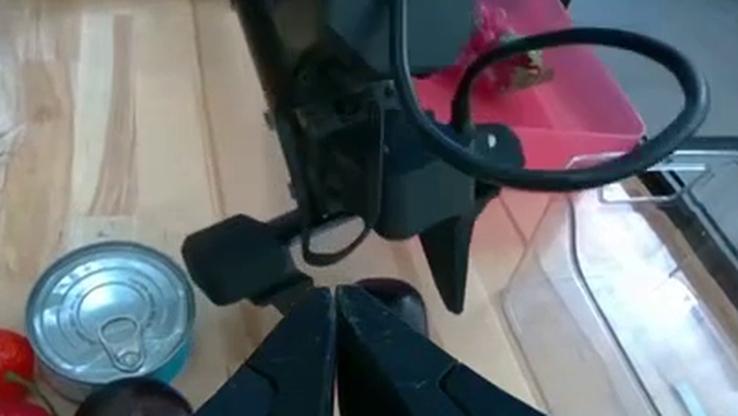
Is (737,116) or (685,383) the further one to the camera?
(737,116)

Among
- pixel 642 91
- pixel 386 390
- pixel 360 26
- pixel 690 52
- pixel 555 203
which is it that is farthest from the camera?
pixel 690 52

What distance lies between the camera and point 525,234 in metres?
0.46

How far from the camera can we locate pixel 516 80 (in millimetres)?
529

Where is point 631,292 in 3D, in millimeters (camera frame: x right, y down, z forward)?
(179, 58, 443)

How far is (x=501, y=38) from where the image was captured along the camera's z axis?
1.742 feet

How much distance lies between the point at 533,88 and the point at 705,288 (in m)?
0.22

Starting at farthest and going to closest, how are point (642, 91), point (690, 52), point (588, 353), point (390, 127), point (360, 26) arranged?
point (690, 52) > point (642, 91) > point (588, 353) > point (390, 127) > point (360, 26)

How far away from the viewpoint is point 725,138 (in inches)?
88.05

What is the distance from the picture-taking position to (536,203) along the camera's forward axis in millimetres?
482

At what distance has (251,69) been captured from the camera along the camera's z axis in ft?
1.68

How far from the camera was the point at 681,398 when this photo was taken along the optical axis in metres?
0.39

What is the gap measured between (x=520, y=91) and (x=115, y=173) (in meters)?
0.36

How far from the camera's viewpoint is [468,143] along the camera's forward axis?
0.865 feet

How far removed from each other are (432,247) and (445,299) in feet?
0.11

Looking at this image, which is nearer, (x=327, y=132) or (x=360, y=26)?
(x=360, y=26)

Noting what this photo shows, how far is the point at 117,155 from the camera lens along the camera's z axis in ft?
1.34

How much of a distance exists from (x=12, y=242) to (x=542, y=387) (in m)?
0.33

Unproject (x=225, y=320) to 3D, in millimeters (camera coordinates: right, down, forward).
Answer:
(-85, 66, 346)

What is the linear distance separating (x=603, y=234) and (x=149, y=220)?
33.1cm

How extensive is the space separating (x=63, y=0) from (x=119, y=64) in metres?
0.10

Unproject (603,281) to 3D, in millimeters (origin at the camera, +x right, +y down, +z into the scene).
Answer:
(161, 51, 445)

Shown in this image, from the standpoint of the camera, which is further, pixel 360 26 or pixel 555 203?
pixel 555 203
